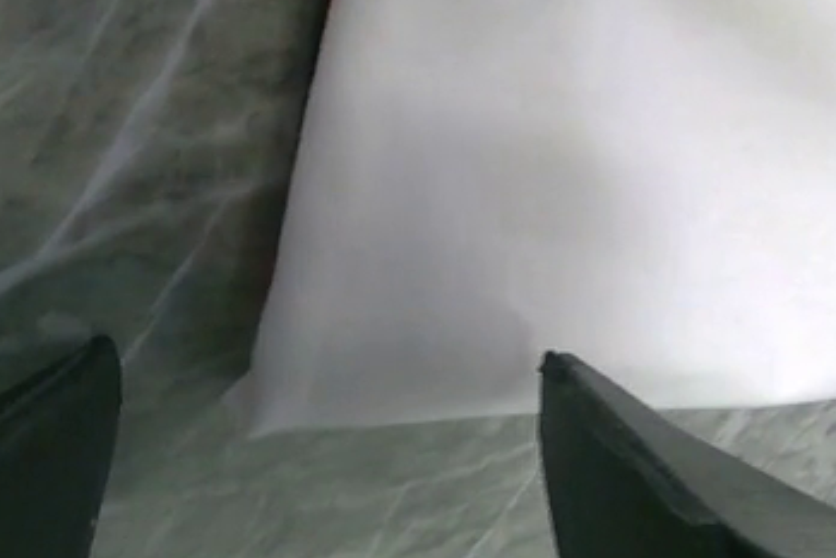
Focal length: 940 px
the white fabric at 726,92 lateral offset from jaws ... 6.9 cm to the right.
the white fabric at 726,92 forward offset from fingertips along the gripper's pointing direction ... 4.6 cm.
